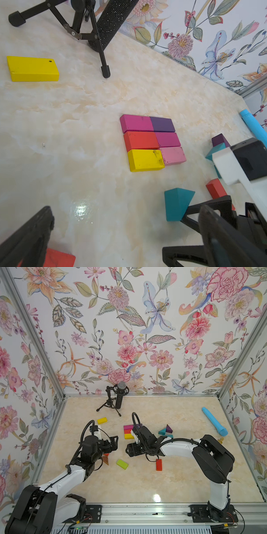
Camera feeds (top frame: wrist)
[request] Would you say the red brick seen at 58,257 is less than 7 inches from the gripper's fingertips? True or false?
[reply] true
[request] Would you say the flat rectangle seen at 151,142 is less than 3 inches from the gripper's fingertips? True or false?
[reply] false
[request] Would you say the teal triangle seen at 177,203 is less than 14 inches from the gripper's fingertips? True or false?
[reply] true
